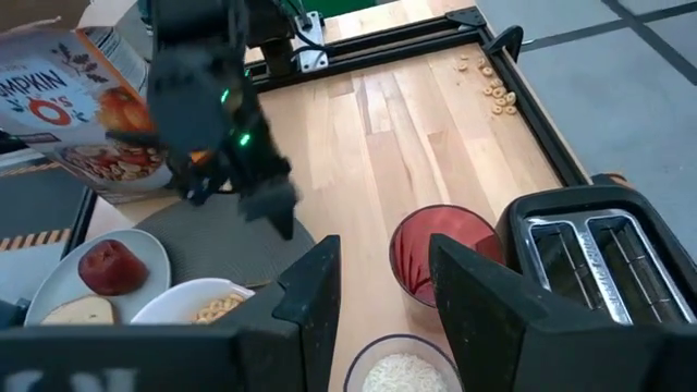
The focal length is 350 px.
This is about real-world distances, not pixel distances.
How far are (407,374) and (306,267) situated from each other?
263 millimetres

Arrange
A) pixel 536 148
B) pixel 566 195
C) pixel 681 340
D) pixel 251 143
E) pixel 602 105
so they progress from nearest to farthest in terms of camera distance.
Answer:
pixel 681 340, pixel 566 195, pixel 251 143, pixel 536 148, pixel 602 105

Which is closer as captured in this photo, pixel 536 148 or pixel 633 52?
pixel 536 148

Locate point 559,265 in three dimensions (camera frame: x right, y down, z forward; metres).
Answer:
(0.166, 0.057, 0.275)

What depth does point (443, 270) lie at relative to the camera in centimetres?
9.0

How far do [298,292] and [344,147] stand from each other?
0.511 metres

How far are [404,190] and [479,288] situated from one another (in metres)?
0.443

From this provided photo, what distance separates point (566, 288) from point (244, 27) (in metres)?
0.354

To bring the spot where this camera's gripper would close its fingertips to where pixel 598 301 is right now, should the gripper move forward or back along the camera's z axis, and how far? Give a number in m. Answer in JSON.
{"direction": "forward", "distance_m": 0.146}

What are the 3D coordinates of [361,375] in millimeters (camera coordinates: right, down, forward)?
(12, 148, 285)

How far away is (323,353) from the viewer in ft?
0.258

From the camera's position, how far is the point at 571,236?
0.929 feet

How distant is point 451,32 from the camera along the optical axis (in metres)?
0.657

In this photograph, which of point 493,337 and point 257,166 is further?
point 257,166

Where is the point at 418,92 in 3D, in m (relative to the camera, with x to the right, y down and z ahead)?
(0.124, -0.173, 0.610)

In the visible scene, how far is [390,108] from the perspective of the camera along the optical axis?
60.1 centimetres

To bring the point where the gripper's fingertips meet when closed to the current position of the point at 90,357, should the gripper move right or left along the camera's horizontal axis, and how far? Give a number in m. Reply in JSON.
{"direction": "left", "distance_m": 0.036}

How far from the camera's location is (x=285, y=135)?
61.0 cm

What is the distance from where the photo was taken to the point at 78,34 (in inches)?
13.67

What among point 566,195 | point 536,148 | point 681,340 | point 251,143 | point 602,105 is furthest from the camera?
point 602,105

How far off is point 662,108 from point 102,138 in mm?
1969

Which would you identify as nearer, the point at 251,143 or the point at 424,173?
the point at 251,143

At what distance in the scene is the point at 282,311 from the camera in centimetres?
6.2

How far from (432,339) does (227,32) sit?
0.383 meters

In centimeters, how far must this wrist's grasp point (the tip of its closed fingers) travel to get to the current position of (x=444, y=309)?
2.6

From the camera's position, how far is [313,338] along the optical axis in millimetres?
68

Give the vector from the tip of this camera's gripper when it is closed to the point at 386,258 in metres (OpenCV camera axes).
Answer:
(0.041, 0.068, 0.351)
